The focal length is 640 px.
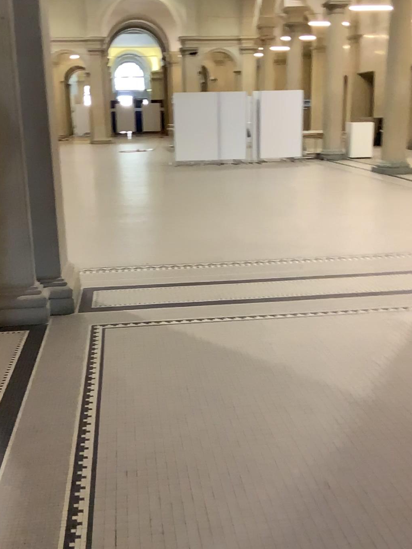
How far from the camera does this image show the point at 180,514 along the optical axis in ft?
8.15

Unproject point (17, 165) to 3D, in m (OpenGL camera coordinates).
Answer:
(-1.39, 0.80, -4.65)

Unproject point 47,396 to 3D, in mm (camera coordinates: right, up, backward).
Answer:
(-872, -673, -3513)

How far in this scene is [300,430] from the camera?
123 inches

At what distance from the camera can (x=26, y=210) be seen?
15.6ft

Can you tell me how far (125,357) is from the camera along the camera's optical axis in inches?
159

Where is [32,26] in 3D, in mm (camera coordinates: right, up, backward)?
(-1254, 1789, -4548)

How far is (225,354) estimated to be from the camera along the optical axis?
13.3ft

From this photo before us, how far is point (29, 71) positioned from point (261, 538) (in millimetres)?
3627

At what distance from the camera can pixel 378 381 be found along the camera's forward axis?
3633 millimetres

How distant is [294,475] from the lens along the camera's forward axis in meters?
2.73

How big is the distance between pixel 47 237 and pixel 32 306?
541 mm

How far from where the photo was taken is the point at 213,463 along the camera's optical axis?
9.30ft

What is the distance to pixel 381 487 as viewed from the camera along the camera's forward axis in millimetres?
2642

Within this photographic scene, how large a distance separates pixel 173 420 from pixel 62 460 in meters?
0.60

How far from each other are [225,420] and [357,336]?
1481 mm
